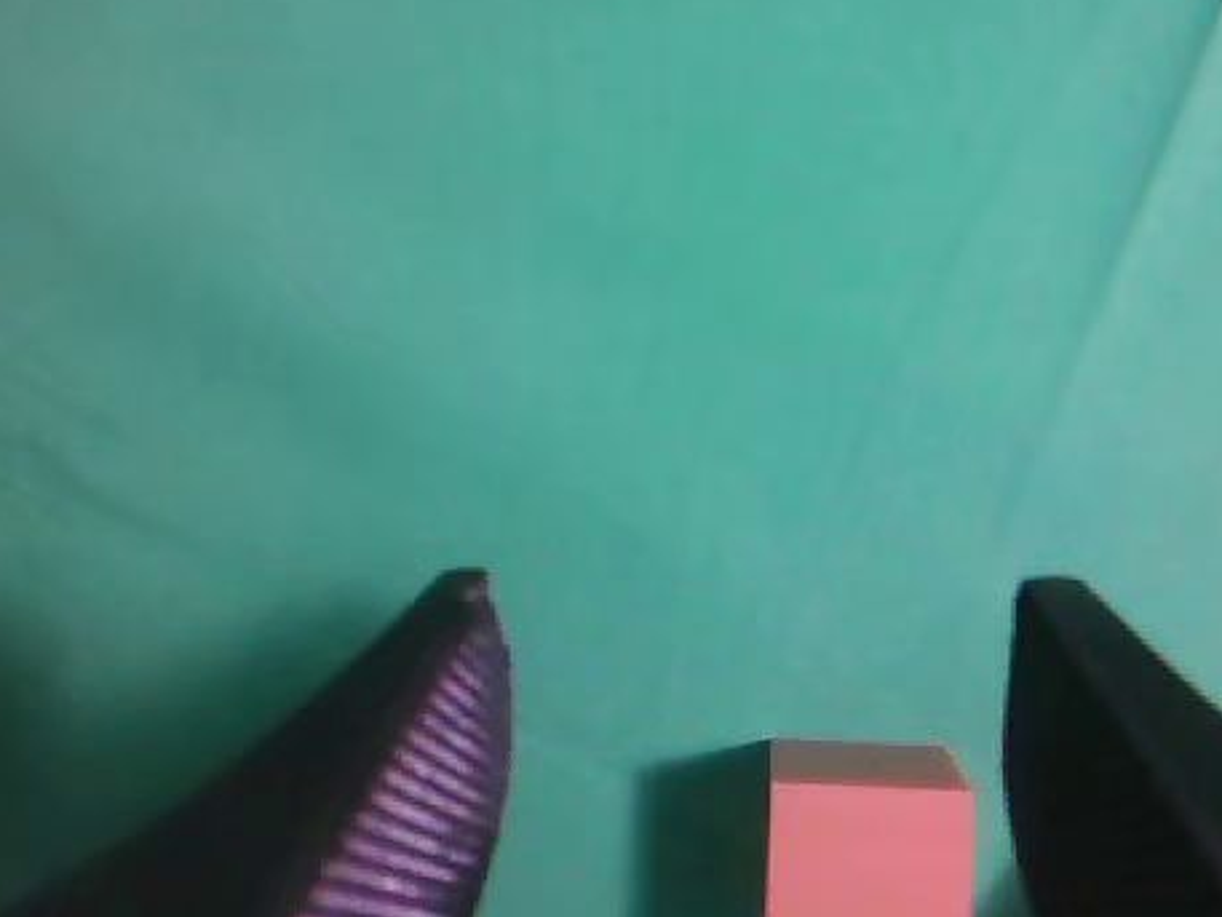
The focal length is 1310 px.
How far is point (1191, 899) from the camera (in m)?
0.076
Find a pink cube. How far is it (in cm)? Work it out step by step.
Pixel: (873, 819)
Edges: (768, 852), (974, 852)
Apparent size = 974 - 768 = 206 px
Actual size ≈ 3.2 cm
Distance = focal length * actual size / apparent size = 1310 * 3.2 / 206 = 20.3 cm
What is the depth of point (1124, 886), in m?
0.088
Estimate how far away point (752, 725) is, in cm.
23.8
